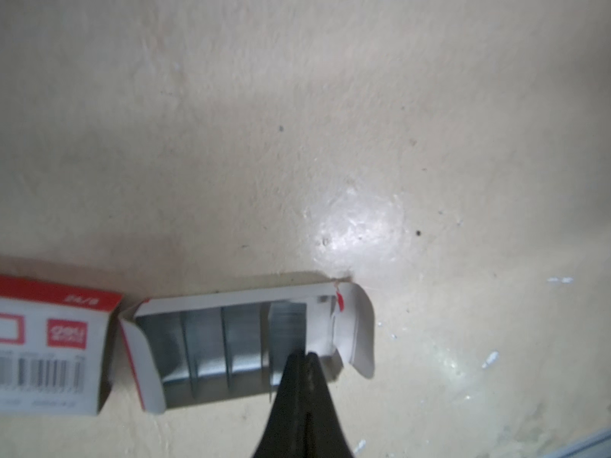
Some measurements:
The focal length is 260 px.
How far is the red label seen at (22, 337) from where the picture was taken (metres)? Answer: 0.072 m
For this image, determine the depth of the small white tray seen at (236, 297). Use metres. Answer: 0.089 m
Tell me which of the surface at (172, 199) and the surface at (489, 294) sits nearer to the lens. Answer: The surface at (172, 199)
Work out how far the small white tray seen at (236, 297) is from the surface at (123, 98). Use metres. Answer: 0.064 m
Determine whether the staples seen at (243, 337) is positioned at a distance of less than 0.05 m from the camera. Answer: No
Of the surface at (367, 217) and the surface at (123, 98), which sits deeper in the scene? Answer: The surface at (367, 217)
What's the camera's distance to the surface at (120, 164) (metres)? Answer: 0.072 m
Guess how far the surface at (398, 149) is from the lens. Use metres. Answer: 0.087 m
